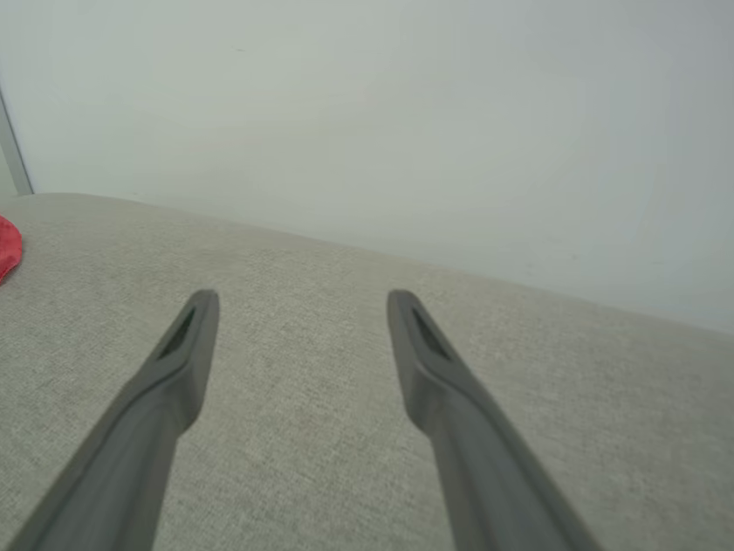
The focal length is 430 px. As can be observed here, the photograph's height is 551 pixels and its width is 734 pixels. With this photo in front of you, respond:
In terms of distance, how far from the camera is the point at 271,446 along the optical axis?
0.181m

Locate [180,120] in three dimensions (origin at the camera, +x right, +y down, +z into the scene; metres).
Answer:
(-0.275, -0.232, 0.596)

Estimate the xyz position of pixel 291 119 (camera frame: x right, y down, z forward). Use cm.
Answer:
(-9.6, -19.8, 53.2)

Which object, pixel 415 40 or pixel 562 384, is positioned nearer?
pixel 562 384

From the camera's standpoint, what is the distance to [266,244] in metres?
0.387

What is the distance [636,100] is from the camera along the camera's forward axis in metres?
0.408

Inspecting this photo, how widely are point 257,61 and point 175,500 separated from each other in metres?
0.511

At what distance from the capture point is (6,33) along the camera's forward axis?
0.657 metres

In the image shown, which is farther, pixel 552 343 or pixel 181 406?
pixel 552 343

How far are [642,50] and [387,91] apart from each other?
0.750 feet

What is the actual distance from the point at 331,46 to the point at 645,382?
1.424 feet

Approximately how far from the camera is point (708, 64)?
1.245 ft

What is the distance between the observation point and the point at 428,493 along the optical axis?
0.171 meters

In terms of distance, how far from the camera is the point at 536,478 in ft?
0.214

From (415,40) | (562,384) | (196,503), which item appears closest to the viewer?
(196,503)

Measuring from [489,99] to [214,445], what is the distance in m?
0.412

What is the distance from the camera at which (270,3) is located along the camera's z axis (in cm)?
48.1
